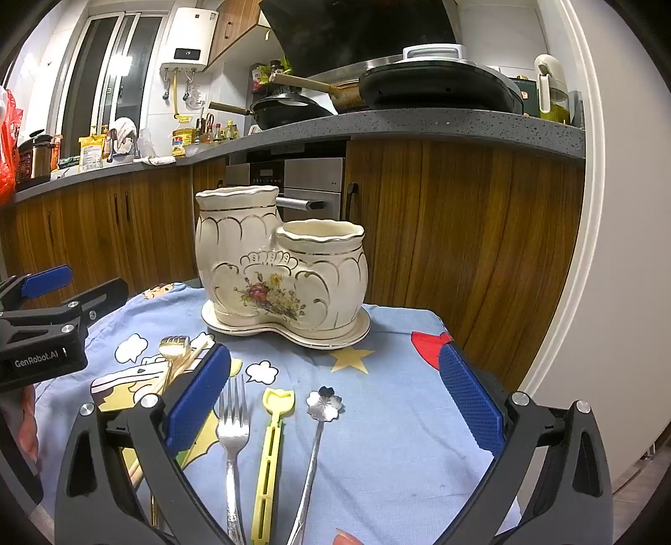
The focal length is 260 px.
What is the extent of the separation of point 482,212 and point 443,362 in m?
0.32

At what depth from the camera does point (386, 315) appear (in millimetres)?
315

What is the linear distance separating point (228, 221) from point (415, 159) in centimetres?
32.6

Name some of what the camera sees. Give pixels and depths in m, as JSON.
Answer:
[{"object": "flower-headed spoon", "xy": [323, 405], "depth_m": 0.187}, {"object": "cream utensil holder", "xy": [281, 268], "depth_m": 0.216}, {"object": "slotted utensil", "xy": [273, 445], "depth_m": 0.144}]

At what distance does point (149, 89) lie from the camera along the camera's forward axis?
1105 millimetres

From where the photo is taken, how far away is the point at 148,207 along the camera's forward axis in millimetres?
1039

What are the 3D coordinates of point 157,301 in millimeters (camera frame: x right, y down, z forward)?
(-236, 36, 289)

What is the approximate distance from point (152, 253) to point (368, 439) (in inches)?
55.06

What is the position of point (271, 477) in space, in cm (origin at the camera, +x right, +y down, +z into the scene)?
(-3.7, 12.4, 11.9)

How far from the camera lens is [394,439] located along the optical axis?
15.5cm

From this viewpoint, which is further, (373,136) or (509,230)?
(373,136)

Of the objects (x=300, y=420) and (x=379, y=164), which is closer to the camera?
(x=300, y=420)

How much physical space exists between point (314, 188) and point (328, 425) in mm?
507

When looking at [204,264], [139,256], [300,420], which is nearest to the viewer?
[300,420]

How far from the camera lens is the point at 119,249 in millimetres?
976

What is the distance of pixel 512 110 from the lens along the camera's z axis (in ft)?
0.96

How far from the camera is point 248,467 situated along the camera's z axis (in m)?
0.13

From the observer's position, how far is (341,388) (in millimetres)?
205
